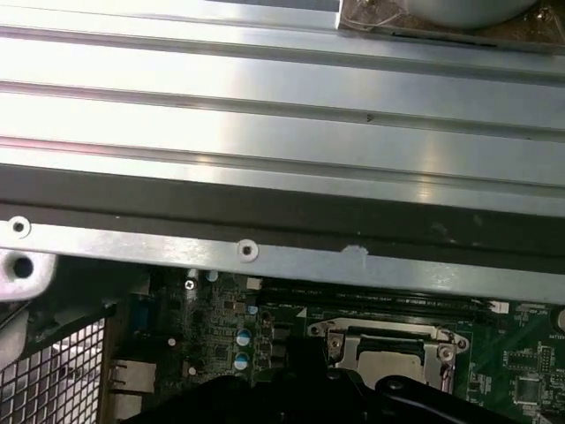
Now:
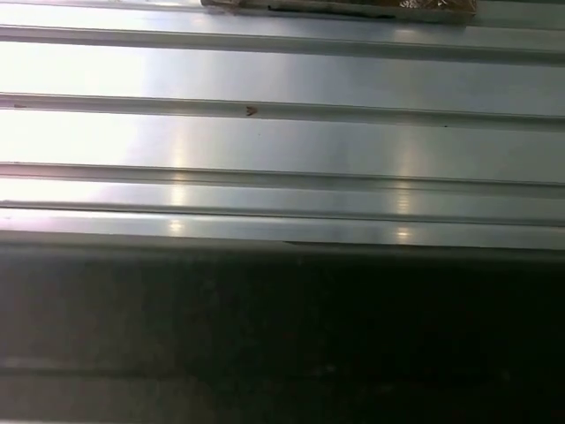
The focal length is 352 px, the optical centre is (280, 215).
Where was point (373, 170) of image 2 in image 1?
[469, 173]
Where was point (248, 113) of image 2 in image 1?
[367, 119]
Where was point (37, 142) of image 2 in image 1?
[195, 136]
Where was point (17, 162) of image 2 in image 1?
[178, 152]
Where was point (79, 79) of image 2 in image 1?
[233, 86]
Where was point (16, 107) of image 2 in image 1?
[179, 106]
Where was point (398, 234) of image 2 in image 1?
hidden
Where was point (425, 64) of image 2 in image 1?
[519, 87]
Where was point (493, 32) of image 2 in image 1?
out of view
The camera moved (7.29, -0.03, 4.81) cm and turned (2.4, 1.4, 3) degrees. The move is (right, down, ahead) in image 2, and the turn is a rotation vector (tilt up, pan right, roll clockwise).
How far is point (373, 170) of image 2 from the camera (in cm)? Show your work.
Match in image 1: (469, 173)
Lens distortion: small
Corrected for the turn = (469, 173) rotated by (-2.4, -1.4, -3) degrees = (455, 179)
Disparity in x = 455 - 373 = 82 px
Pixels from centre = 455 - 280 = 175 px
Depth = (focal length * move right - pixels from centre * move ahead) / disparity = (352 * 7.29 - 175 * 4.81) / 82 = (2566.08 - 841.75) / 82 = 1724.33 / 82 = 21.0 cm
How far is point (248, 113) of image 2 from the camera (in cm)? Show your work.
Match in image 1: (367, 119)
Lens distortion: small
Corrected for the turn = (367, 119) rotated by (-2.4, -1.4, -3) degrees = (352, 131)
Disparity in x = 352 - 248 = 104 px
Pixels from centre = 352 - 280 = 72 px
Depth = (focal length * move right - pixels from centre * move ahead) / disparity = (352 * 7.29 - 72 * 4.81) / 104 = (2566.08 - 346.32) / 104 = 2219.76 / 104 = 21.3 cm
